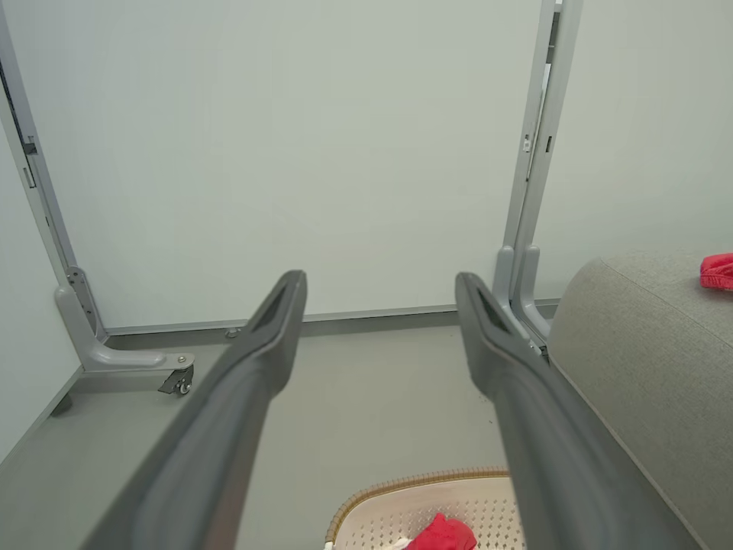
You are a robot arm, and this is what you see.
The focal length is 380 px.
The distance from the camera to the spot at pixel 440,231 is 861 mm.
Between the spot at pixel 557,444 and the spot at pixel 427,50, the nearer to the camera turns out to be the spot at pixel 557,444.
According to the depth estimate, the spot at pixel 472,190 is 829 mm from the camera.
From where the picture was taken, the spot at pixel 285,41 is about 648 mm away.
